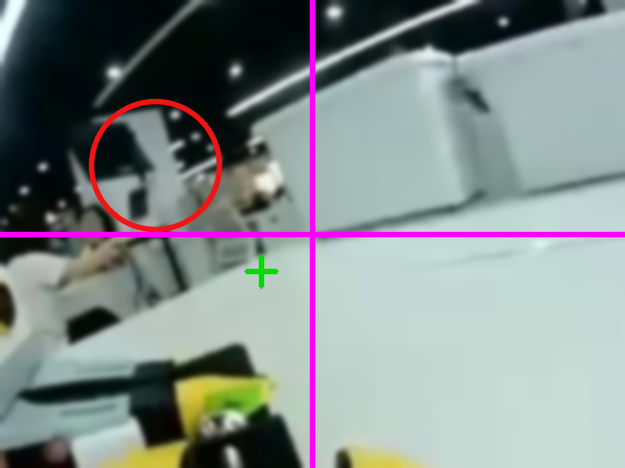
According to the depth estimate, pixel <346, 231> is 0.87m from the camera.
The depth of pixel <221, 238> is 3.31m.
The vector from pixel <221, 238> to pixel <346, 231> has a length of 2.58m.
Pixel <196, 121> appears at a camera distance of 4.81m.
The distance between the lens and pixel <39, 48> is 2.74m.
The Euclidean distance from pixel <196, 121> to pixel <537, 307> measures 5.07m.
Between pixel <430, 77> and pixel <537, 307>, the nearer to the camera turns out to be pixel <537, 307>.
